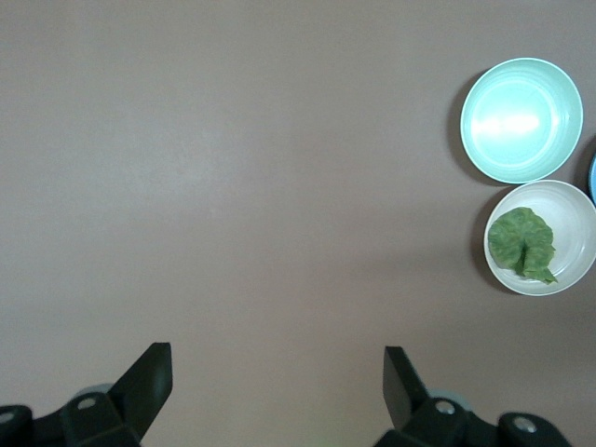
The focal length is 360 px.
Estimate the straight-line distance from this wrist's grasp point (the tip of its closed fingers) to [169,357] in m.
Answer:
0.048

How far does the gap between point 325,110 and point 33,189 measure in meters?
0.515

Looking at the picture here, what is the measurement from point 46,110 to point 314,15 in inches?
18.56

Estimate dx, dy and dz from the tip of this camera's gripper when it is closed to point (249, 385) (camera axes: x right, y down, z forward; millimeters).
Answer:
(-85, 226, 494)

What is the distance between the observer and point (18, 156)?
1.989 feet

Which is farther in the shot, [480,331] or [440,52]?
[480,331]

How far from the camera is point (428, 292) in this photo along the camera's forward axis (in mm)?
638

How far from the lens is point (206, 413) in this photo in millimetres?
664

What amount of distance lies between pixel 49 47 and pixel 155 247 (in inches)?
14.40

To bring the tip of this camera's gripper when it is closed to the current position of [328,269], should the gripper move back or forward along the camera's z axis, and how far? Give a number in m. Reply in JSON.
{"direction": "forward", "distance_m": 0.468}

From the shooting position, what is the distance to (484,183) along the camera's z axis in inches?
24.24

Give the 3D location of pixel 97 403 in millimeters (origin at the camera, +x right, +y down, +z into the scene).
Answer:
(-61, 53, 107)

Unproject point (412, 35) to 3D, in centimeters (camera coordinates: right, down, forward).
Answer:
(18.2, -31.4, 58.6)

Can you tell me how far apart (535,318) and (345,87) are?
1.741 ft

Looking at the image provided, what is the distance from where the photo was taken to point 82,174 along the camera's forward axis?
2.002ft

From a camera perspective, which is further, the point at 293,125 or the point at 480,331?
the point at 480,331

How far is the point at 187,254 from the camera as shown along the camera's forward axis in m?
0.628

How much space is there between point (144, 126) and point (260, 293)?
34.6cm

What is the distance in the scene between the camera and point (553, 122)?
59.5 cm

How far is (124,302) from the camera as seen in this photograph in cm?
63.8

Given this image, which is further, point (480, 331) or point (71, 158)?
point (480, 331)

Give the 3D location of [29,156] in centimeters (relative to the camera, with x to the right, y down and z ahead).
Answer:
(-46.1, -12.0, 60.6)

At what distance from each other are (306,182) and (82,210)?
1.279 ft

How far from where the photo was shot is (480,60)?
0.591 m

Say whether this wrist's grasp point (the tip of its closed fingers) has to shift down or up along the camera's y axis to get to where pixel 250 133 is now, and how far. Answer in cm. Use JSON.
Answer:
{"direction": "up", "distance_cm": 21.9}
